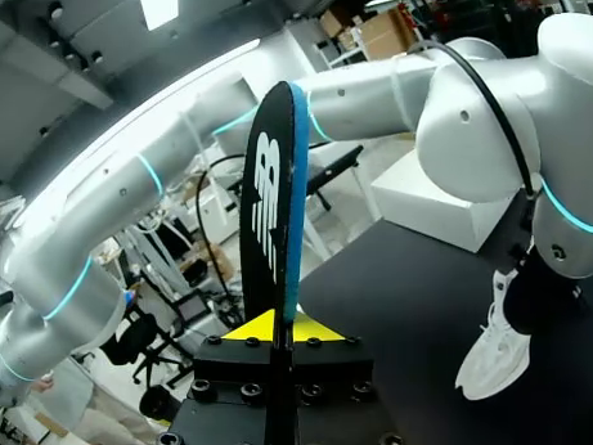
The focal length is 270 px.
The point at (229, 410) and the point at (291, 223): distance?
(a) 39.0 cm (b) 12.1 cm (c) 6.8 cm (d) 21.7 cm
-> c
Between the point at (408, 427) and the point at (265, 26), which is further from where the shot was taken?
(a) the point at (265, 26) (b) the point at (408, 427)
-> a
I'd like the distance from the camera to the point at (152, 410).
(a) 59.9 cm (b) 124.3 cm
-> b
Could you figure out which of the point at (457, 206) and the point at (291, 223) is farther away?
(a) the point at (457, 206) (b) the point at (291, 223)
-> a
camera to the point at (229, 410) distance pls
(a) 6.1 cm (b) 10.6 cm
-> a
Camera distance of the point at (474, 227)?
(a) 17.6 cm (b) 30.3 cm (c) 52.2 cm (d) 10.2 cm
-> c
